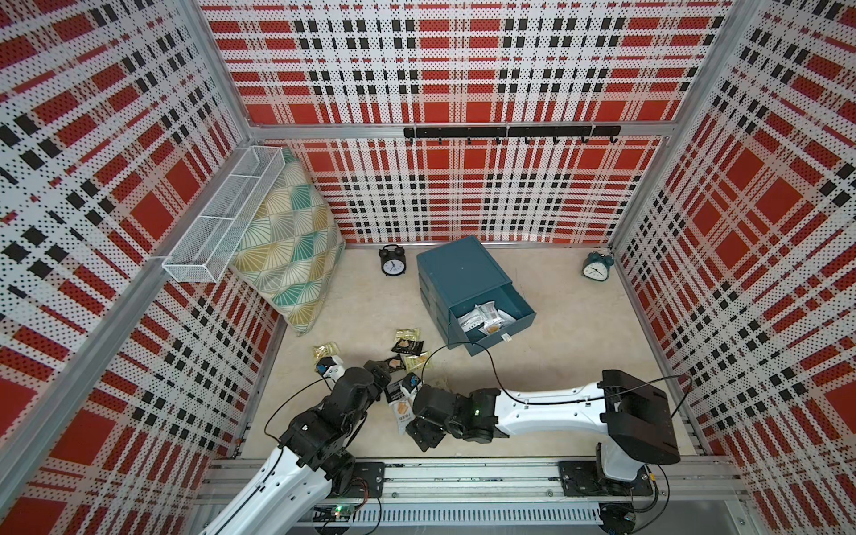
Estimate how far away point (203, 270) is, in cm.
62.5
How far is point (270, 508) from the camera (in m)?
0.489
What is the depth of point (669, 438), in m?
0.445
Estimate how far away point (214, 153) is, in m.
0.808
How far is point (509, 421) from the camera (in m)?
0.527
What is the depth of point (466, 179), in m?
1.087
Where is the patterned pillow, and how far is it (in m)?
(290, 259), 0.873 m
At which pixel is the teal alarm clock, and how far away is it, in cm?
(597, 265), 109.3 cm
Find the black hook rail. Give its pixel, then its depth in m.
(467, 133), 0.900 m
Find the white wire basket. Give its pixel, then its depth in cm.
(204, 253), 69.9 cm
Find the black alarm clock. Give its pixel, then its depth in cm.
(394, 261), 111.1 cm
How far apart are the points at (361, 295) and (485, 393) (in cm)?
63.7
